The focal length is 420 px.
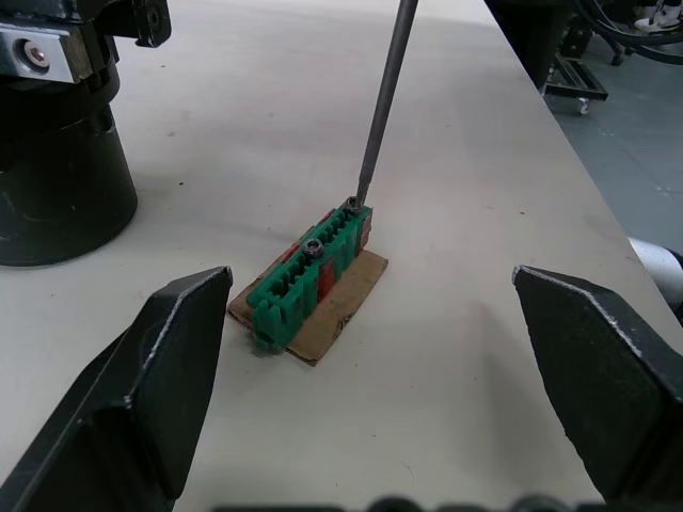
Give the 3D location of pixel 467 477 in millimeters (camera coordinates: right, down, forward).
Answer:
(25, 45, 83)

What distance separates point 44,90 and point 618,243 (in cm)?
17.0

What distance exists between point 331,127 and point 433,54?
12.9 centimetres

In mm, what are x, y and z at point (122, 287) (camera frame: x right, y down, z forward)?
(-60, 9, 114)

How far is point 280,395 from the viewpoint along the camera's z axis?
3.72 inches

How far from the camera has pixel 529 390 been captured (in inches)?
3.87

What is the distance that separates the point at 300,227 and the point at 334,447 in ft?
0.235

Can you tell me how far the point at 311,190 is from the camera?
6.03 inches

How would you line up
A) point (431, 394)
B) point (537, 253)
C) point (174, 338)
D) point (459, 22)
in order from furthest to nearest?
point (459, 22) → point (537, 253) → point (431, 394) → point (174, 338)

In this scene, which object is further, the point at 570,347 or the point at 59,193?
the point at 59,193

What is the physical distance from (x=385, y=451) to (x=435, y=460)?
0.010m

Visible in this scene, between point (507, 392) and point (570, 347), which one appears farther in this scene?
point (507, 392)

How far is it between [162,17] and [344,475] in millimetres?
118

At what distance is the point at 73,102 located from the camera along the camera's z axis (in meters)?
0.100

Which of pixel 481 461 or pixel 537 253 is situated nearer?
pixel 481 461

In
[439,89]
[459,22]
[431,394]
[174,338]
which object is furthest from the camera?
[459,22]

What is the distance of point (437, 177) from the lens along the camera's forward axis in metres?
0.164

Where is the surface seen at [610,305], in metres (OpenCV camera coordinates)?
(0.046, 0.009, 0.072)

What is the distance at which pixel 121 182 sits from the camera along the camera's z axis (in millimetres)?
128

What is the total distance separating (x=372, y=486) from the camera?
81mm

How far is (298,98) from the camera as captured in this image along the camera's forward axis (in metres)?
0.211

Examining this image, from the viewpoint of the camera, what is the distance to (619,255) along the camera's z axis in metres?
0.136
